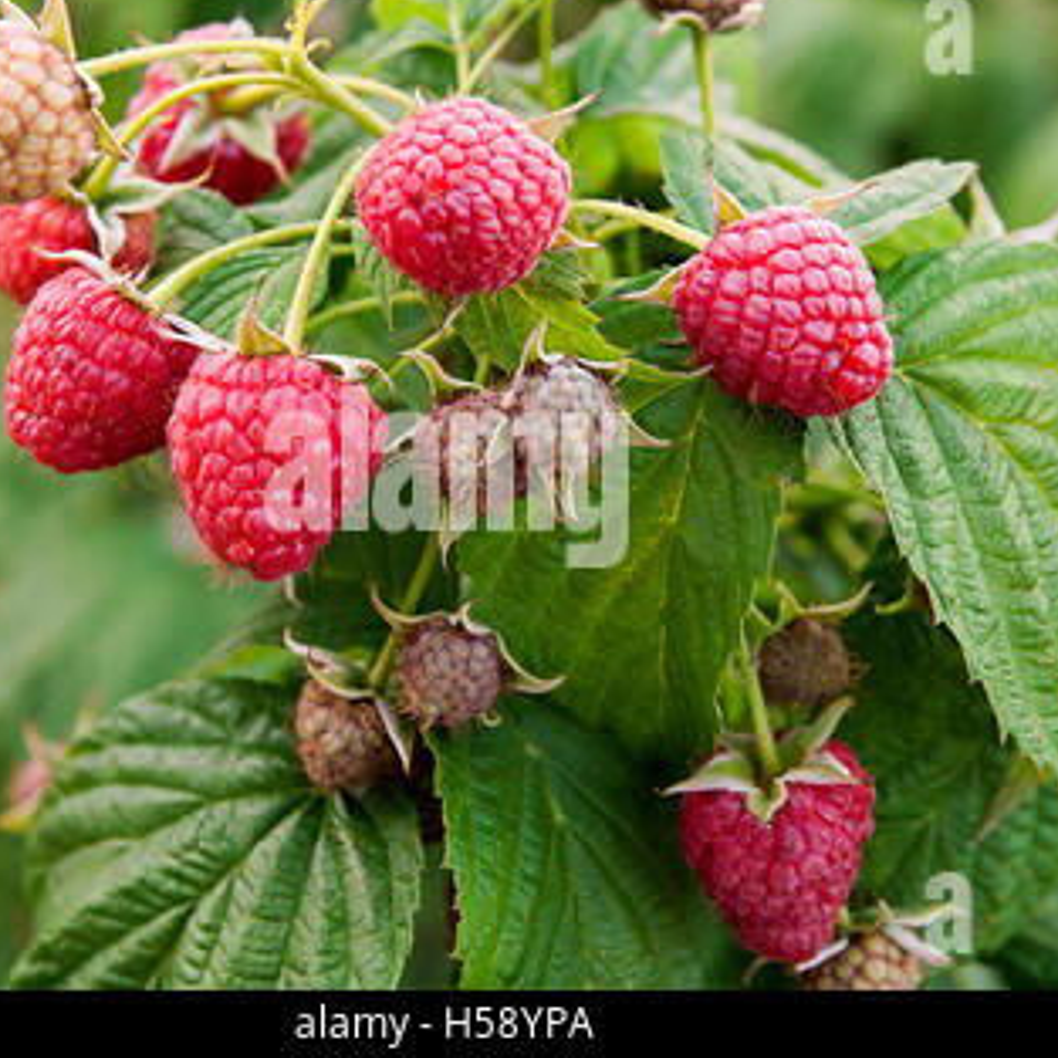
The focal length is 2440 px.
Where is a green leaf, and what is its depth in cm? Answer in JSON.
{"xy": [1019, 468], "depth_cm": 25.6}
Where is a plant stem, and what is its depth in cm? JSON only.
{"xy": [167, 106], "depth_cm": 24.7}
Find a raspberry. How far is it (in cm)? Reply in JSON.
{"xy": [272, 458], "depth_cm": 23.2}
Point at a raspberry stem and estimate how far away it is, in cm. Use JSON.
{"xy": [177, 52], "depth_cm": 24.5}
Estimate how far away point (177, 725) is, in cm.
28.3
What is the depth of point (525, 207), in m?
0.230
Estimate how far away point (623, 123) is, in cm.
29.0
